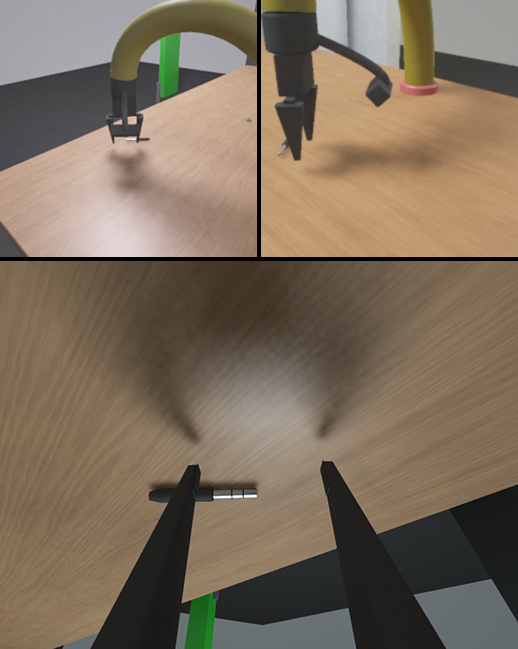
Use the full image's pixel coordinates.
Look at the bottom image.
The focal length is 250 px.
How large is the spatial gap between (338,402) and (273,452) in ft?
0.15

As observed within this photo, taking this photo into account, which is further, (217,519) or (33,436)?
(217,519)

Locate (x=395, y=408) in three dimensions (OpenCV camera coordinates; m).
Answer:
(0.067, -0.023, 0.123)

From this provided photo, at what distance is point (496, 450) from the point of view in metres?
0.15

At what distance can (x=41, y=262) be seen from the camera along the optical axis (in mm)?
78

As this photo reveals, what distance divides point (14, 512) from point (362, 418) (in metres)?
0.25

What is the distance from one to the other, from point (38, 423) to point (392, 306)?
0.548 feet

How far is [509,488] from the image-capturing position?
1378mm

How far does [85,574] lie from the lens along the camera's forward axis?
292mm

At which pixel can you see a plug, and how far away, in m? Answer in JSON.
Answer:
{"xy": [204, 493], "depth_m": 0.161}

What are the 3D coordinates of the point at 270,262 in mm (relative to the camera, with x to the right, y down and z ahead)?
(4, -61, 79)

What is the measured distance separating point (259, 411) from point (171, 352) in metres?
0.05

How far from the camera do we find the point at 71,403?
0.12 m

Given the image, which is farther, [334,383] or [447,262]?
[334,383]

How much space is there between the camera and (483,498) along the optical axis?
144.1cm

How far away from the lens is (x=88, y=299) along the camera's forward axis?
8.6 centimetres

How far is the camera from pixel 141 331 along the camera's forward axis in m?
0.09

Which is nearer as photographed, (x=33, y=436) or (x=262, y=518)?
(x=33, y=436)
